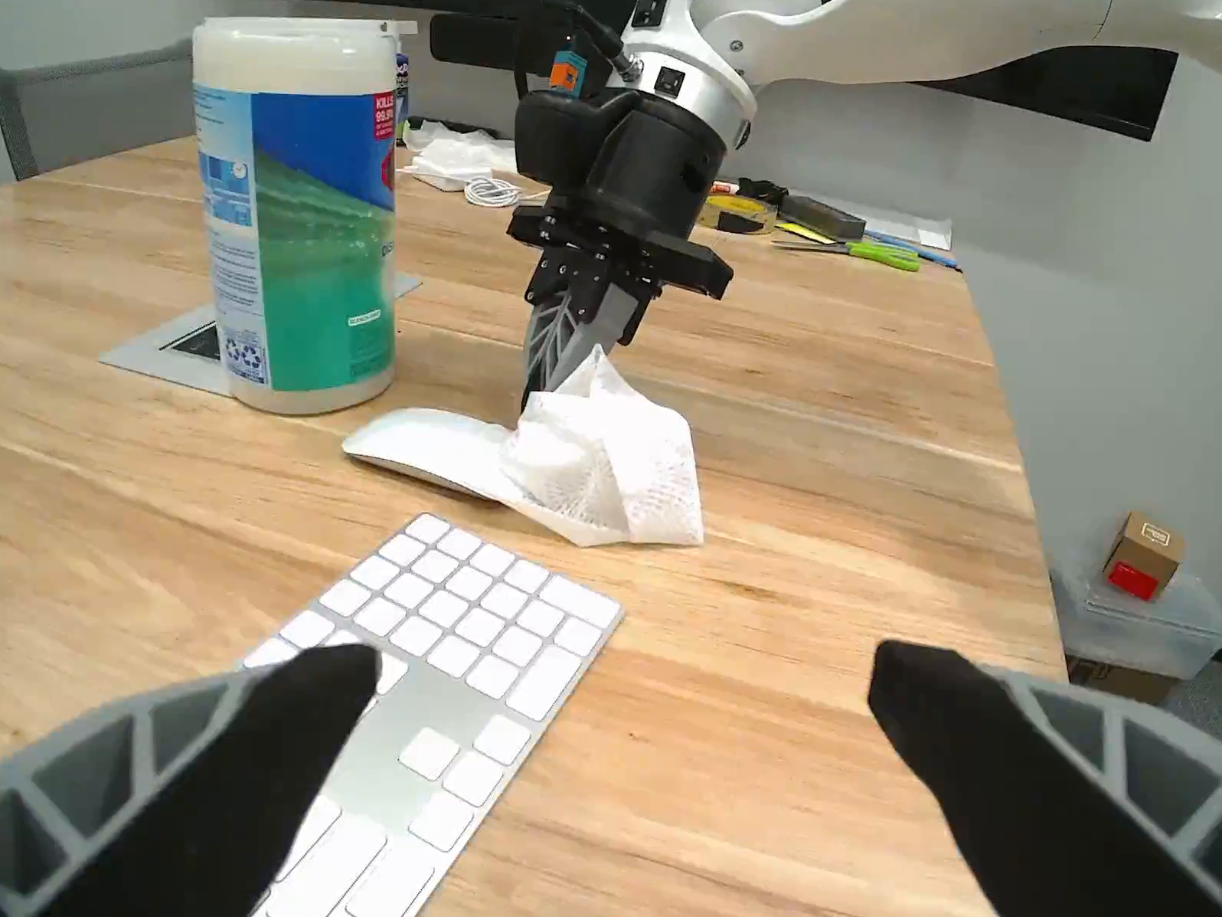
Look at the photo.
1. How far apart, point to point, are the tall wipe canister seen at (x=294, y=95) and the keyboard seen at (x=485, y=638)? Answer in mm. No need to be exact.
approximately 275 mm
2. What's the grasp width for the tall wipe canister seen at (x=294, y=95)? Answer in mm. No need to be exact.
approximately 101 mm
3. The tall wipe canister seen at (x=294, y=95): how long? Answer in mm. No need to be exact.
approximately 213 mm
